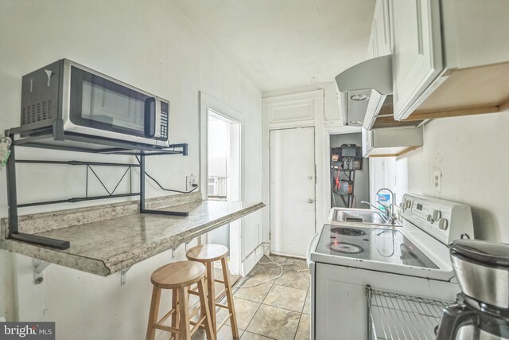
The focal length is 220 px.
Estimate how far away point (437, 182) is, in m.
1.32
